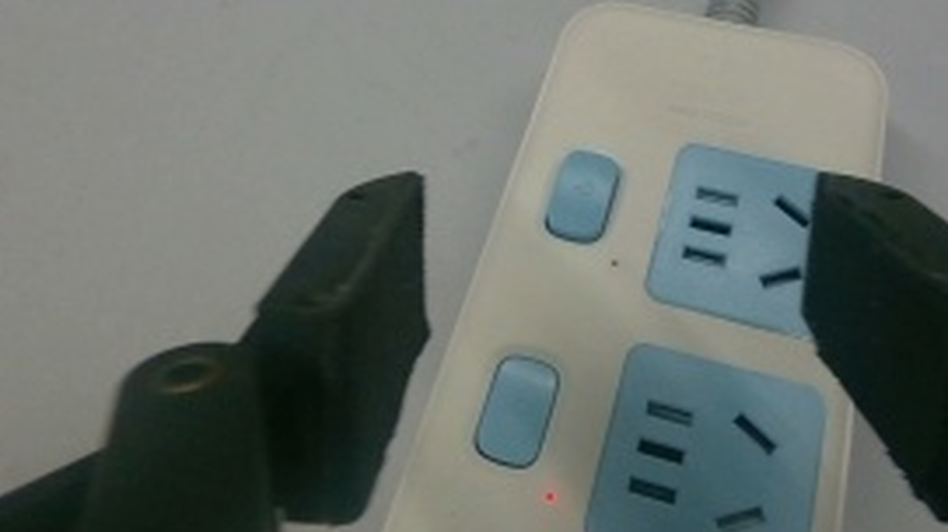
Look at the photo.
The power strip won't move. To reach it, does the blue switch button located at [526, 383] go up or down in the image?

down

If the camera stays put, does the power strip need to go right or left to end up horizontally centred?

left

